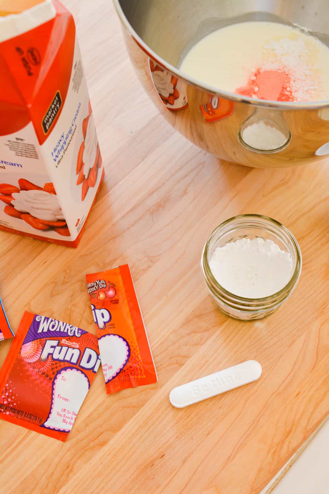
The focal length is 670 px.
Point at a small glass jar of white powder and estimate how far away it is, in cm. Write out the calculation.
Location: (250, 266)
Endpoints: (235, 318), (264, 216)
Size in the image = √((264 − 235)² + (318 − 216)²) = 106 px
Actual size ≈ 7.5 cm
Distance from the camera = focal length × actual size ÷ size in the image = 670 × 7.5 ÷ 106 = 47.4 cm
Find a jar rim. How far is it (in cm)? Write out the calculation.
Location: (261, 300)
Endpoints: (202, 255), (300, 273)
Size in the image = √((300 − 202)² + (273 − 255)²) = 100 px
Actual size ≈ 6.7 cm
Distance from the camera = focal length × actual size ÷ size in the image = 670 × 6.7 ÷ 100 = 44.9 cm
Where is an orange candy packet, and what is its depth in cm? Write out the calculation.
Location: (120, 330)
Endpoints: (107, 270), (132, 387)
Size in the image = √((132 − 107)² + (387 − 270)²) = 120 px
Actual size ≈ 8.6 cm
Distance from the camera = focal length × actual size ÷ size in the image = 670 × 8.6 ÷ 120 = 48.0 cm
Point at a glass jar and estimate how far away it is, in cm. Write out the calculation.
Location: (249, 232)
Endpoints: (240, 319), (259, 214)
Size in the image = √((259 − 240)² + (319 − 214)²) = 107 px
Actual size ≈ 7.6 cm
Distance from the camera = focal length × actual size ÷ size in the image = 670 × 7.6 ÷ 107 = 47.6 cm
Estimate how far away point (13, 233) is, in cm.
52.3
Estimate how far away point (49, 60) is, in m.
0.39
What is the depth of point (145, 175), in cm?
53.7
